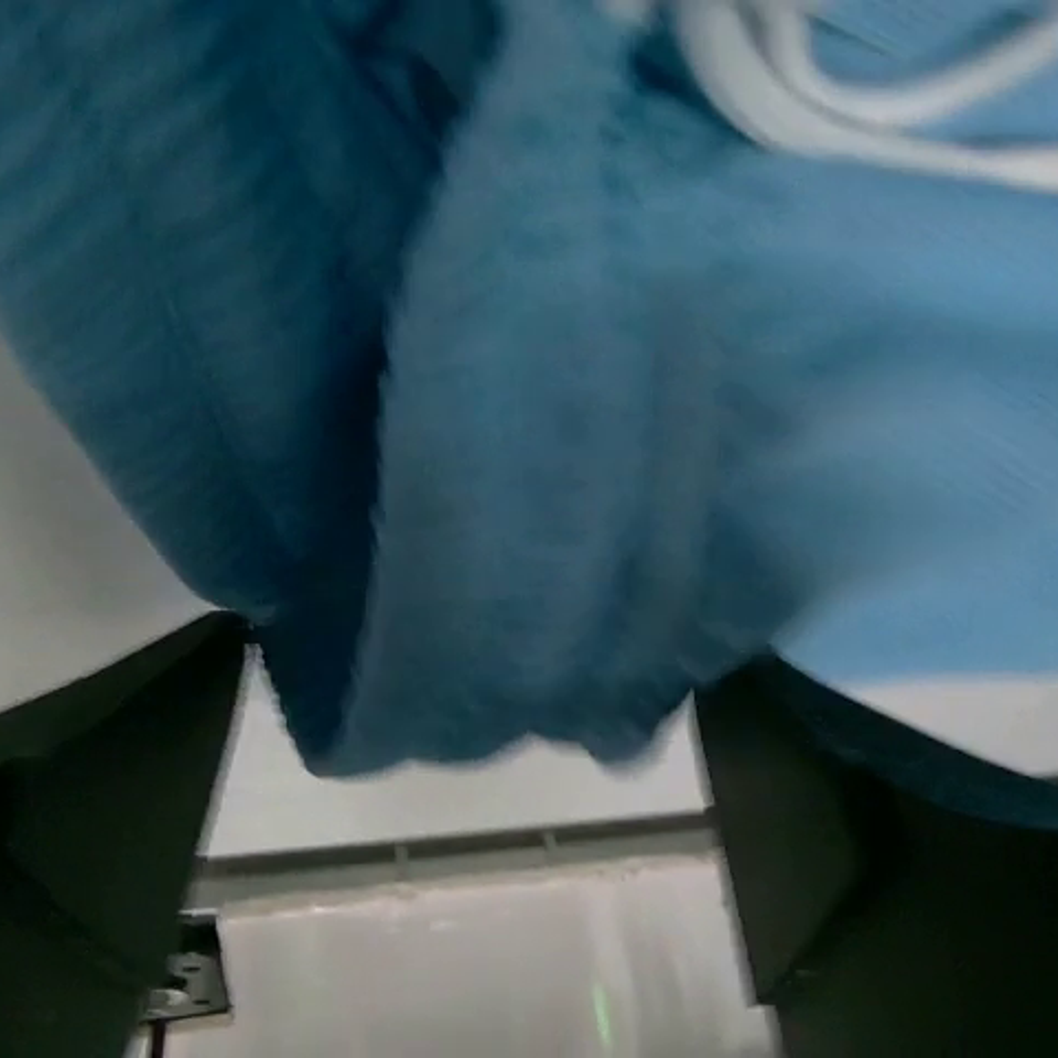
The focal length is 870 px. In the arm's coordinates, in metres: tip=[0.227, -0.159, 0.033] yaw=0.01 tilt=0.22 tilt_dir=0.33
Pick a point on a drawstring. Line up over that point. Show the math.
Drawstring: at (1039, 159)
Going straight down, the gripper lands at: (461, 634)
Offset right in the image ≈ 0.082 m
Offset up in the image ≈ 0.071 m
Image right, in the arm's axes = (cos(yaw), sin(yaw)) = (cos(0.01), sin(0.01)) = (1.000, 0.010)
Image up, in the arm's axes = (-sin(yaw), cos(yaw)) = (-0.010, 1.000)
Move = offset right * image right + offset up * image up = 0.082 * (1.000, 0.010) + 0.071 * (-0.010, 1.000) = (0.081, 0.072) m
New position = tip + move = (0.227, -0.159) + (0.081, 0.072) = (0.308, -0.087) m
Distance to move = sqrt(0.081^2 + 0.072^2) = 0.108 m
Already lined up (within 0.02 m)? 0.108 >= 0.02, so no
